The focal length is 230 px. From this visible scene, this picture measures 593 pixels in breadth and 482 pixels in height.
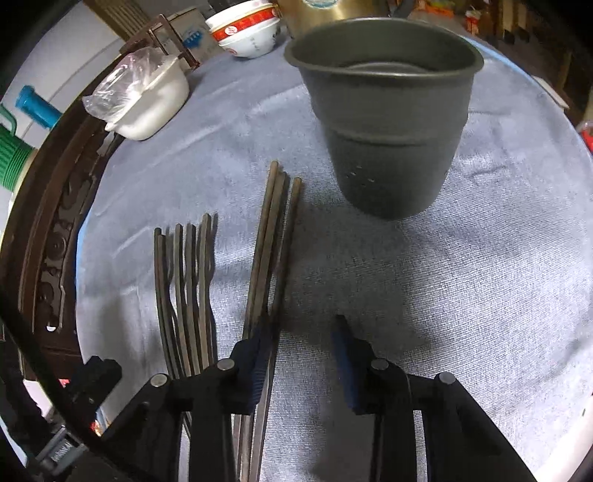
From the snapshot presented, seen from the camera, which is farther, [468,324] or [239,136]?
[239,136]

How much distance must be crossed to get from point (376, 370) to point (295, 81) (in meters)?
0.287

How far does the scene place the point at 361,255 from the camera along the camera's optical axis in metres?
0.131

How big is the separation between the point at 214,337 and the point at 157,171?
235 mm

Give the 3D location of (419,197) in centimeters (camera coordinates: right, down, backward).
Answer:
(6.4, -3.4, -10.6)

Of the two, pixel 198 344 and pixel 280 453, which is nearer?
pixel 280 453

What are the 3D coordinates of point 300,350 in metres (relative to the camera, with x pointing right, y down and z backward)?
(0.001, 0.052, -0.127)

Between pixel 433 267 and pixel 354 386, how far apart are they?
83mm

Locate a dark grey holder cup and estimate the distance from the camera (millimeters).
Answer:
(385, 125), 62 millimeters

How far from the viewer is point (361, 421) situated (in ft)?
0.341

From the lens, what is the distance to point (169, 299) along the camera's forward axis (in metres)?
0.169

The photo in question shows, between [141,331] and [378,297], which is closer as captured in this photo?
[378,297]

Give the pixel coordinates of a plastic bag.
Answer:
(126, 79)

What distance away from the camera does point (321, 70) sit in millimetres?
48

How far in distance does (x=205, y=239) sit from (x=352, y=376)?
0.477 ft

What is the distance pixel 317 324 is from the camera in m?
0.128

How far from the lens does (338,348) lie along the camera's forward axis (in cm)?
9.9

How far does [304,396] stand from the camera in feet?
0.388

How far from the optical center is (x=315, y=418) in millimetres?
112
